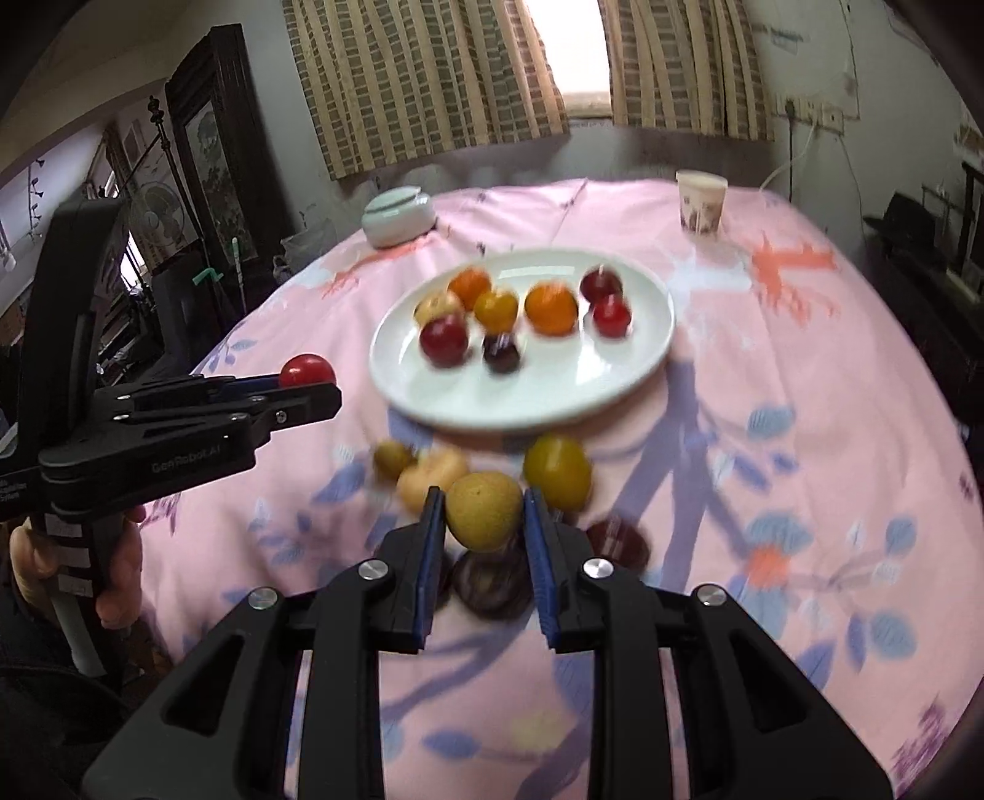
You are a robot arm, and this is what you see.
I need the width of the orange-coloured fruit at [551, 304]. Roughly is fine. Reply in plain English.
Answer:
The estimated width of the orange-coloured fruit at [551, 304] is 45 mm.
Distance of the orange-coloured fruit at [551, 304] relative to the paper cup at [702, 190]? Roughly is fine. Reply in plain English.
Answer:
From the paper cup at [702, 190] to the orange-coloured fruit at [551, 304] it is 291 mm.
